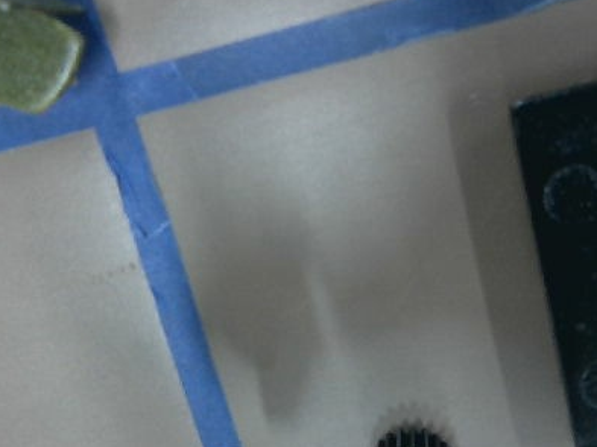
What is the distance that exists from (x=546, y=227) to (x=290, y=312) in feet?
0.230

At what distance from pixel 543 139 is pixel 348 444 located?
101mm

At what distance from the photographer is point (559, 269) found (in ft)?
0.533

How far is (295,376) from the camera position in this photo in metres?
0.194

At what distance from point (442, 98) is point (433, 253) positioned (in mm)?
40

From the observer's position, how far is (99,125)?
0.591 feet

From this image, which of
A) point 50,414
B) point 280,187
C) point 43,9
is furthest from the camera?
point 50,414

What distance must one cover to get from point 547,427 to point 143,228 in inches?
4.76

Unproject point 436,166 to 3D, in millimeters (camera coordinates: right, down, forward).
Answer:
(34, -14, 172)

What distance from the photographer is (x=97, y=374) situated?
201mm

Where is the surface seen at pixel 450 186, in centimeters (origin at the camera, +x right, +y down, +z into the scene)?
(3.8, -0.9, 17.2)

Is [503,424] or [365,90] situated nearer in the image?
[365,90]

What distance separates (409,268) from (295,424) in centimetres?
5.7

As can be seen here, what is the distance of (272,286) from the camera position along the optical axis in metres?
0.188

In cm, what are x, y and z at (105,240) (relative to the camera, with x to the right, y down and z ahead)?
(-5.0, 0.5, 18.9)

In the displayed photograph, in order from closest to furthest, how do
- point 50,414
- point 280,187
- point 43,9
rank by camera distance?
point 43,9 → point 280,187 → point 50,414

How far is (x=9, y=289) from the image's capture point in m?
0.196

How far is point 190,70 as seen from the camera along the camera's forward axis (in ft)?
0.570

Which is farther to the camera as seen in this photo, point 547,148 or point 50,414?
point 50,414

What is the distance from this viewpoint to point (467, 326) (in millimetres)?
182

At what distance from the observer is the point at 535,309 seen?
0.583 ft

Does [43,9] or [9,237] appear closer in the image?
[43,9]

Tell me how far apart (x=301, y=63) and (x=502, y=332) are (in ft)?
0.283
